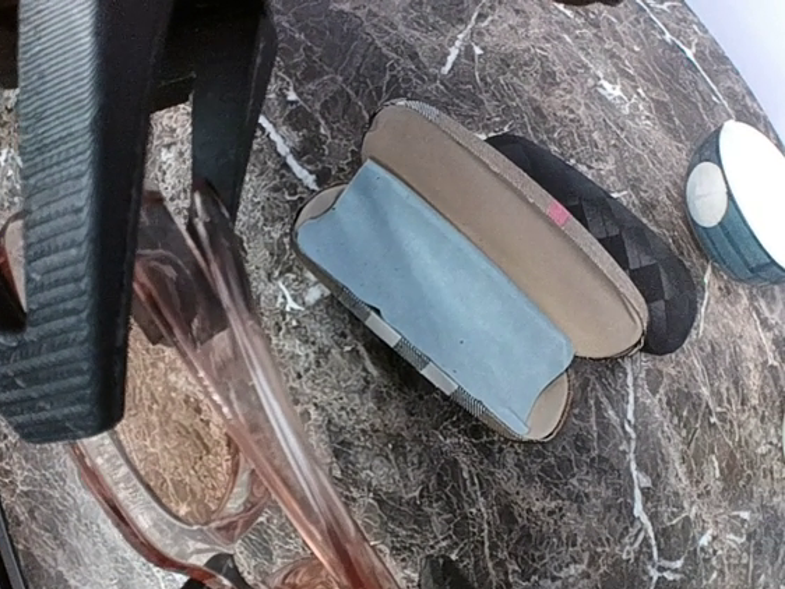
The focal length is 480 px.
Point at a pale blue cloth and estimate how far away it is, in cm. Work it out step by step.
Position in the image: (383, 243)
Endpoints: (337, 204), (548, 383)
Size in the image = sqrt((548 - 337)^2 + (383 - 204)^2) = 277 px
Physical size ≈ 13.8 cm
Distance = focal length * physical size / size in the image = 480 * 13.8 / 277 = 23.9 cm
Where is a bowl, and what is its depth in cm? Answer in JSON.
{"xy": [724, 208], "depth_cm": 20.9}
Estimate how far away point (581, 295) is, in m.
0.19
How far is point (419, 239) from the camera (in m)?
0.22
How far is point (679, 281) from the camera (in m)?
0.21
